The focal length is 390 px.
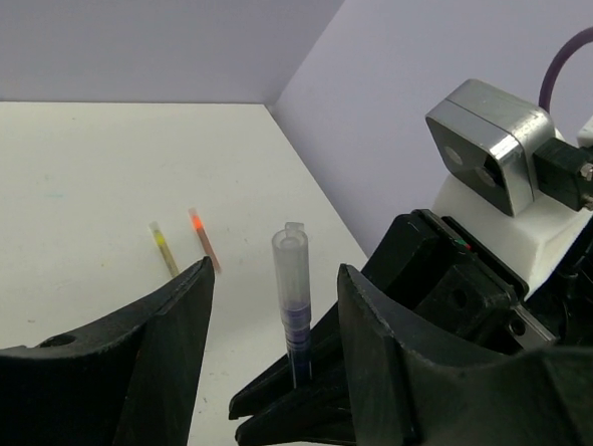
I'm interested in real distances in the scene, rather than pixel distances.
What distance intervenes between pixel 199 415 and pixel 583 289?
1.467 feet

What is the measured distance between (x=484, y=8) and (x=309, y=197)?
462 millimetres

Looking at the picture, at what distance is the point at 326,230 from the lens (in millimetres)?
825

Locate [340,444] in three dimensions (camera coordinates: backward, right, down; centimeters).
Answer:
(-18.1, 2.0, 10.3)

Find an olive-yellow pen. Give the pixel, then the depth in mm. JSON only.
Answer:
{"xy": [163, 249], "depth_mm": 582}

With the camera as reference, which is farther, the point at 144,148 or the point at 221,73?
the point at 221,73

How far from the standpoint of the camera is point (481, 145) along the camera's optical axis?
0.443 feet

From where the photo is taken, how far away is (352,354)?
0.11 m

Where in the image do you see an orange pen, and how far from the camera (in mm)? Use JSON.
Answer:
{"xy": [205, 239], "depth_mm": 634}

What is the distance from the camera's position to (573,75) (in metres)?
0.59

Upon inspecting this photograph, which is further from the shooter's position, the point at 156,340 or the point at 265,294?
the point at 265,294

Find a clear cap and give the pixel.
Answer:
[290,264]

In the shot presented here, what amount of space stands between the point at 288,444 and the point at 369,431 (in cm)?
50.9

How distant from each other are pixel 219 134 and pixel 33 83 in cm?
32.7

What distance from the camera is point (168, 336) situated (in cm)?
9.3

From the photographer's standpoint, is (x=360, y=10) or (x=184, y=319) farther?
(x=360, y=10)

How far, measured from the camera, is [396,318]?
92 millimetres

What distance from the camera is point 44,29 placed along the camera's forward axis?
1.719ft

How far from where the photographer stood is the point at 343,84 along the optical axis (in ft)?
2.81

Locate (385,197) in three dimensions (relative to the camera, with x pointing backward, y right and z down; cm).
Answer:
(-84.5, 19.1, -5.5)
